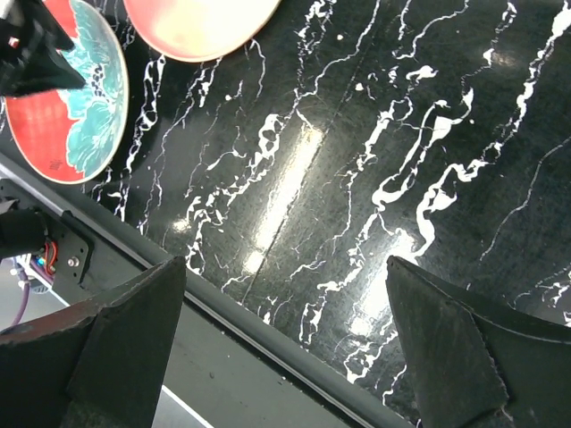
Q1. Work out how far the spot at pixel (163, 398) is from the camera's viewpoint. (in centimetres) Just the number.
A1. 45.0

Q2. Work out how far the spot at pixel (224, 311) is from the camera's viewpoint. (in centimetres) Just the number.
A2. 40.5

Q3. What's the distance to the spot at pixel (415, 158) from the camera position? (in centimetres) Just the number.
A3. 30.2

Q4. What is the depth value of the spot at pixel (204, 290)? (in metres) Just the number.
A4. 0.411

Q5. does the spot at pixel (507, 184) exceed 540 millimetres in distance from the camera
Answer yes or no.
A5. No

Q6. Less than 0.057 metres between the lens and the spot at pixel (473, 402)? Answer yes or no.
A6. No

